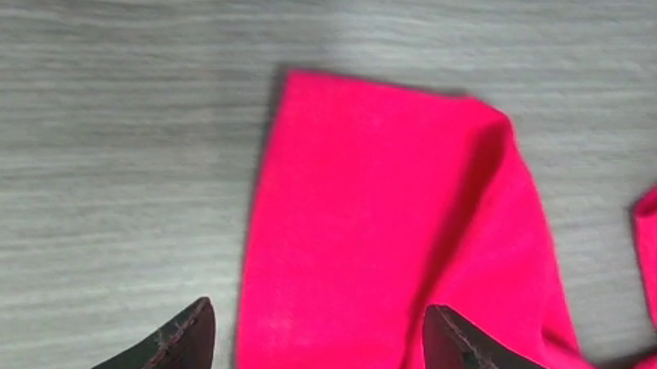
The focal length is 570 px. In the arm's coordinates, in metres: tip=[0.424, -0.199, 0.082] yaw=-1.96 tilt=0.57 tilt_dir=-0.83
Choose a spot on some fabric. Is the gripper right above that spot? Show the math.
Fabric: at (396, 203)
Going straight down, the gripper lands at: (277, 230)
Error right in the picture ≈ 0.047 m
Error up in the picture ≈ 0.006 m
Picture right, in the arm's axes = (cos(yaw), sin(yaw)) = (cos(-1.96), sin(-1.96)) = (-0.379, -0.925)
Picture up, in the arm's axes = (-sin(yaw), cos(yaw)) = (0.925, -0.379)
Move = error right × picture right + error up × picture up = 0.047 × (-0.379, -0.925) + 0.006 × (0.925, -0.379) = (-0.012, -0.046) m
Goal = tip + move = (0.424, -0.199) + (-0.012, -0.046) = (0.412, -0.245) m
Length of the move = √((-0.012)² + (-0.046)²) = 0.048 m
Lined up (within 0.02 m)? 0.048 ≥ 0.02, so no
